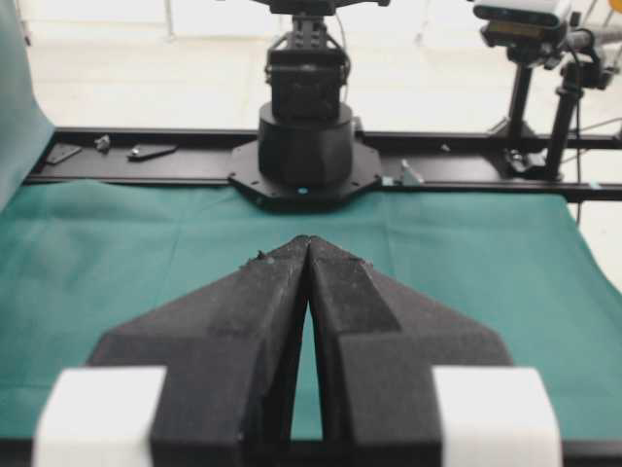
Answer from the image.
1. Pixel [589, 418] vs pixel [421, 446]: is the first one farther from the camera? Return JSON.
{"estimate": true}
2. What depth would a depth sensor at the camera report for pixel [510, 24] (millimetres)? Return JSON.
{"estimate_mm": 639}
3. I'm wondering how far pixel [421, 446] is from pixel [589, 418]. Measure in millimetres. Return JSON.
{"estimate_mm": 487}
4. Depth-wise, which is further back, pixel [567, 298] or pixel [25, 187]? Return JSON.
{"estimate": "pixel [25, 187]"}
5. Estimate the distance that separates pixel [567, 298] and pixel [510, 24]. Measure in millimetres. Return JSON.
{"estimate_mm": 285}
6. How far from the camera would you say pixel [521, 197] is (millimetres)? Return JSON.
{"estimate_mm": 730}
7. i need the depth for pixel [307, 97]
Measure in millimetres. Return JSON.
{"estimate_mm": 655}
